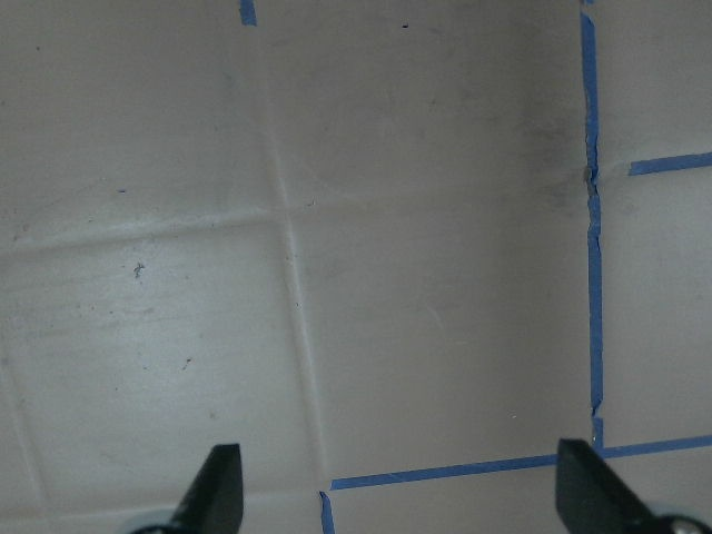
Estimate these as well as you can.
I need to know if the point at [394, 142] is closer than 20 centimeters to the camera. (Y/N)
N
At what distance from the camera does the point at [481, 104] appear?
Around 38.6 centimeters
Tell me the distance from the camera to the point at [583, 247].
Around 40.8 centimeters
